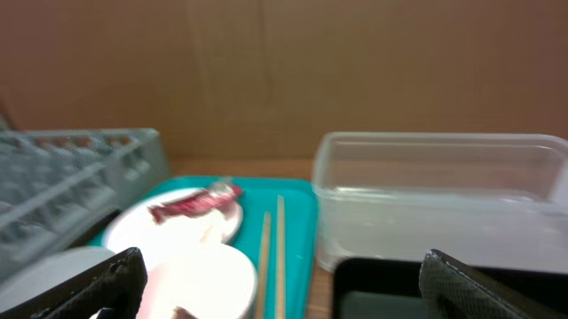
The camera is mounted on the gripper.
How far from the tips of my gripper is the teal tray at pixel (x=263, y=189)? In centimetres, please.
42.7
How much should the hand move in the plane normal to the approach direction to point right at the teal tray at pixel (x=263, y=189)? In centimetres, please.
left: 3.6, then down: 19.5
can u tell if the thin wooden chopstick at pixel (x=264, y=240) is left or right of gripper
left
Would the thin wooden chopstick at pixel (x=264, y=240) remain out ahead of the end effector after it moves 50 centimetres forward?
No.
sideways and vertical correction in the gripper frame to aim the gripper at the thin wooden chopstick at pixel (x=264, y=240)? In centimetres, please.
left: 2.4, then down: 19.3
